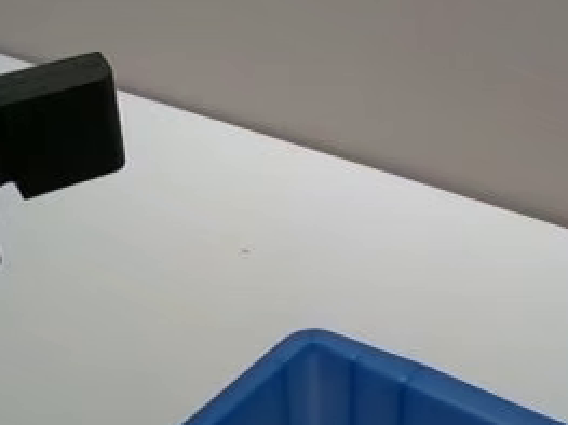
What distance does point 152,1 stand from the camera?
697 millimetres

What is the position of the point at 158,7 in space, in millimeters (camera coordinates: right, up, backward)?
(-96, 159, -694)

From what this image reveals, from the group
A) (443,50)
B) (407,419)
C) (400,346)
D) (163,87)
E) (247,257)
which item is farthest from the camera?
(163,87)

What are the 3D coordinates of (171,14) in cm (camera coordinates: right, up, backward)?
(-8.6, 15.3, -69.0)

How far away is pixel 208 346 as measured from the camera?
0.449 metres

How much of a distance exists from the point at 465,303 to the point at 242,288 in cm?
12.8

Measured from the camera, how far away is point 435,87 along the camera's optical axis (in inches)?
22.44

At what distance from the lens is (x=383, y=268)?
505mm

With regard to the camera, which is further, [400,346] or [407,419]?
[400,346]

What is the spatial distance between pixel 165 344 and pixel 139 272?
7.0cm

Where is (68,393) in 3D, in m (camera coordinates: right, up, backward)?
(-0.106, -0.090, -0.423)

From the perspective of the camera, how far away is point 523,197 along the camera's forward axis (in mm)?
562

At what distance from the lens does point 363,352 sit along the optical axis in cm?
32.7

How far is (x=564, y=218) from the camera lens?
1.801 feet

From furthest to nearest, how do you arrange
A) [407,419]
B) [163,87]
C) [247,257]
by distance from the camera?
[163,87], [247,257], [407,419]

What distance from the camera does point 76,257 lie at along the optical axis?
1.728ft

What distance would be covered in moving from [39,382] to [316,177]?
251mm

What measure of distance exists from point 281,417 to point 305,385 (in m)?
0.016

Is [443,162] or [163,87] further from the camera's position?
[163,87]

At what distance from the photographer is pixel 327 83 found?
623 millimetres

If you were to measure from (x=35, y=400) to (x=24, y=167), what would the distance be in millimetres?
313

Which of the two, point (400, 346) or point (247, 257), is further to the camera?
point (247, 257)

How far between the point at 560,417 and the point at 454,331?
0.262 ft
